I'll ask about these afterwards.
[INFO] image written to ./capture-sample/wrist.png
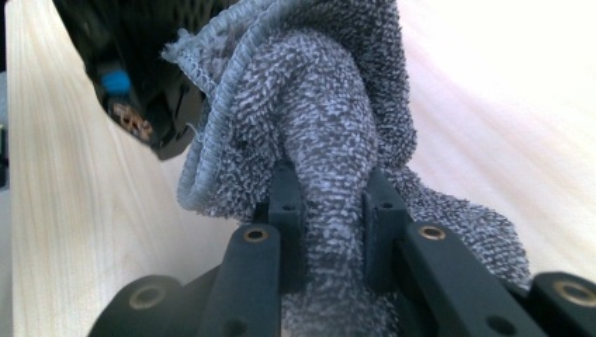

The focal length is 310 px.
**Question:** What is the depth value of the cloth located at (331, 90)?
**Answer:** 8.9 cm or so.

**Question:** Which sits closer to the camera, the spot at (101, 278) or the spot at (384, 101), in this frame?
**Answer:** The spot at (384, 101) is nearer the lens.

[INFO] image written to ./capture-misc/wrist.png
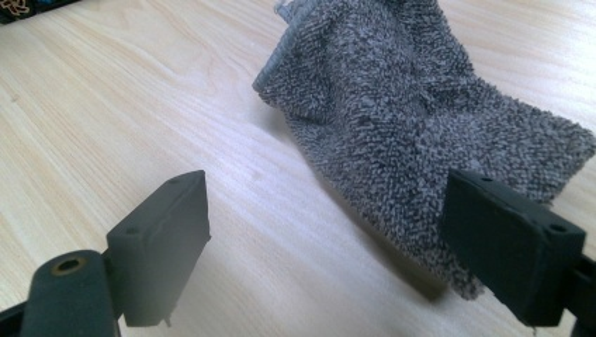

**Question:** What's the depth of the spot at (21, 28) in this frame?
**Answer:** It's 24.0 cm away.

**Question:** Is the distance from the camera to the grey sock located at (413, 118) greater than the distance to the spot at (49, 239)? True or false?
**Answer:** False

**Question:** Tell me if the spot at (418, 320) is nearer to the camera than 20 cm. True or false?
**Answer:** True

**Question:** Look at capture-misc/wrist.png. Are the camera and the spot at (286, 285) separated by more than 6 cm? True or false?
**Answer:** True

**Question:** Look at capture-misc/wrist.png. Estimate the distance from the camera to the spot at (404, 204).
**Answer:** Depth: 10.8 cm.

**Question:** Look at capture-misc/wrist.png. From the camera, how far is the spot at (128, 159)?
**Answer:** It's roughly 17.3 cm from the lens.

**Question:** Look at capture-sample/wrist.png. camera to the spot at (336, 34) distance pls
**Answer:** The spot at (336, 34) sits about 9.3 cm away.

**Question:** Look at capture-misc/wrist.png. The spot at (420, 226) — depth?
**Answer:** 9.5 cm from the camera.

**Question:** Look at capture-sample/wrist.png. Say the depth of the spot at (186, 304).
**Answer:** Depth: 5.7 cm.

